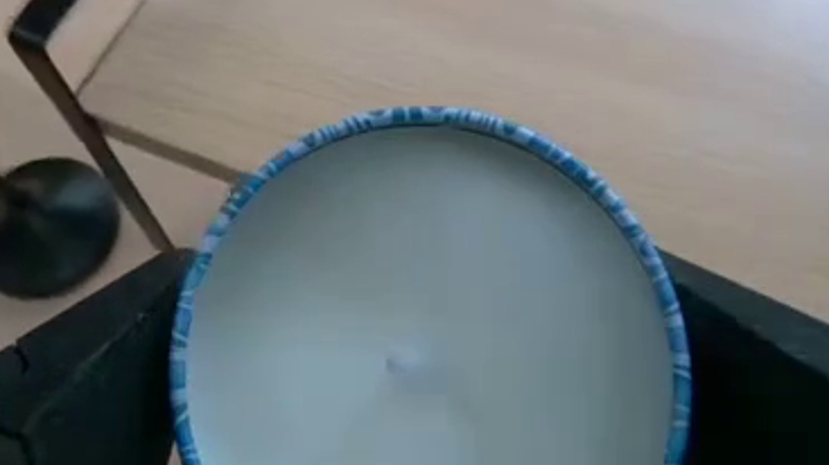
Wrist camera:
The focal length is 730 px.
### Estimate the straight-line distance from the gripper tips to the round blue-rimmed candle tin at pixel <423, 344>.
0.9in

